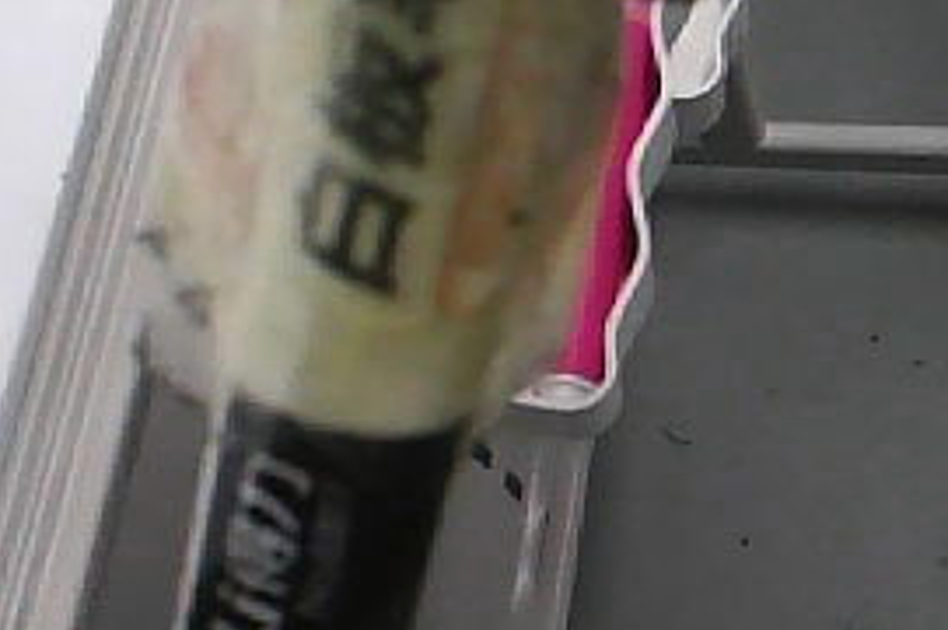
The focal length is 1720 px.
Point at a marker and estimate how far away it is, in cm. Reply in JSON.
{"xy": [400, 89], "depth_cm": 8.7}
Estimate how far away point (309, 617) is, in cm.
10.2
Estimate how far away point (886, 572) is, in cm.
101.4
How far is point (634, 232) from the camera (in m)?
0.399
